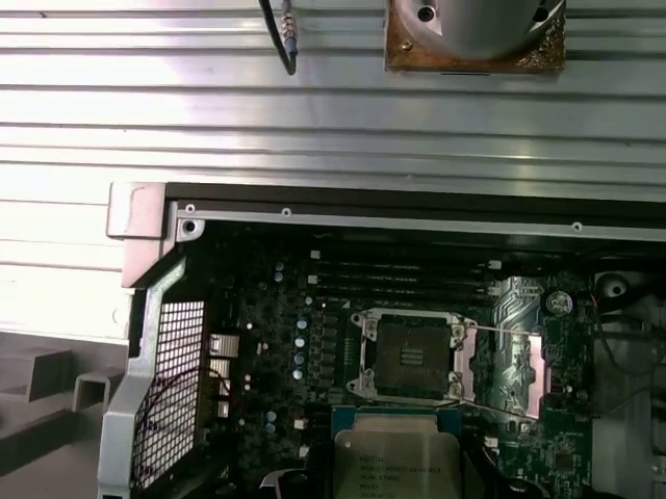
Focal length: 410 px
Give me the range from the camera to pixel (293,140). Answer in millimetres. 368 millimeters.
Pixel (201,327) nearer to the lens than pixel (61,293)? Return a boolean. True
I need to know if pixel (200,153) is closer than 500 millimeters to the camera. Return a boolean. True
From this vantage point, how far off is pixel (545,312), in millimetres? 327 millimeters.
Distance, pixel (293,140) to pixel (42,428), in millimetres? 317 millimeters.
Tell me the distance from the camera to pixel (486,327). Answer in millimetres. 327 millimeters.
